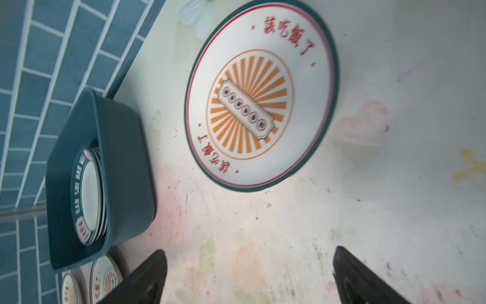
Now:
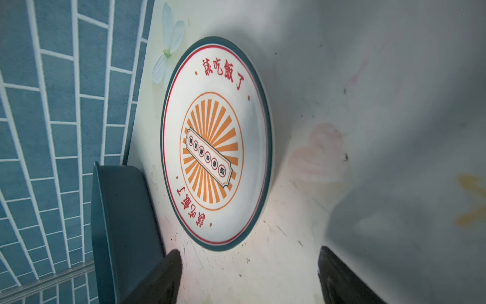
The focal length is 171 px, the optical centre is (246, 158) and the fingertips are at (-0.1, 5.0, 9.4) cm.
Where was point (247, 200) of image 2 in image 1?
[288, 152]
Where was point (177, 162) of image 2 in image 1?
[202, 110]
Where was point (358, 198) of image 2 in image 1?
[388, 159]
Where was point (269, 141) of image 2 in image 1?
[331, 106]
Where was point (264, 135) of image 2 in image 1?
[326, 99]
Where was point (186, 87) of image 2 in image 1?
[235, 39]
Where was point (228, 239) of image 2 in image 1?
[258, 183]
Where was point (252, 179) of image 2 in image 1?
[299, 134]
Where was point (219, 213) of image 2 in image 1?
[248, 163]
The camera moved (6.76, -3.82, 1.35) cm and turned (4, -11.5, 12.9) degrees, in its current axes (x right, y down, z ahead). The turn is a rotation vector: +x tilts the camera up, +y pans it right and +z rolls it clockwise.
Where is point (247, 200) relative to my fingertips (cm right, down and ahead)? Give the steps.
Match in image 1: (288, 152)
Lens distortion: small
Without the rotation = (288, 152) rotated by (-4, 11.5, -12.9) degrees = (325, 150)
Shift in x = 325 - 247 = 78 px
Pixels from centre = 325 - 246 = 79 px
Depth = (focal length * move right - pixels from centre * move ahead) / shift = (171 * 6.76 - 79 * 1.35) / 78 = (1155.96 - 106.65) / 78 = 1049.31 / 78 = 13.5 cm
Right of the camera ≈ 0.0 cm
Down from the camera ≈ 3.0 cm
From the fingertips = (right, down, depth) - fingertips = (0.0, 3.0, 13.5) - (-0.1, 5.0, 9.4) = (0.1, -2.0, 4.1) cm
Between the fingers? no
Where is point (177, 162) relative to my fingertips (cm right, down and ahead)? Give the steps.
Match in image 1: (202, 110)
Lens distortion: small
Without the rotation = (202, 110) rotated by (-4, 11.5, -12.9) degrees = (230, 131)
Shift in x = 230 - 177 = 53 px
Pixels from centre = 230 - 246 = -16 px
Depth = (focal length * move right - pixels from centre * move ahead) / shift = (171 * 6.76 - (-16) * 1.35) / 53 = (1155.96 - (-21.6)) / 53 = 1177.56 / 53 = 22.2 cm
Right of the camera ≈ -9.1 cm
Down from the camera ≈ 0.4 cm
From the fingertips = (right, down, depth) - fingertips = (-9.1, 0.4, 22.2) - (-0.1, 5.0, 9.4) = (-9.0, -4.6, 12.8) cm
Between the fingers? no
